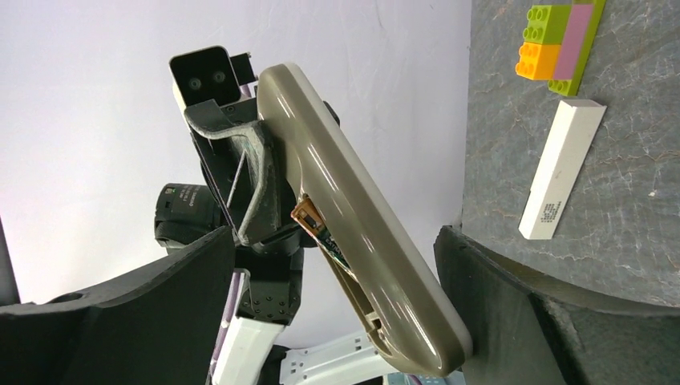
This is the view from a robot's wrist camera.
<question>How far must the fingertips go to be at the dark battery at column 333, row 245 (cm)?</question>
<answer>roughly 2.0 centimeters</answer>
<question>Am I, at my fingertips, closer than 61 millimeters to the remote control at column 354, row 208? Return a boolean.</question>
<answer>true</answer>
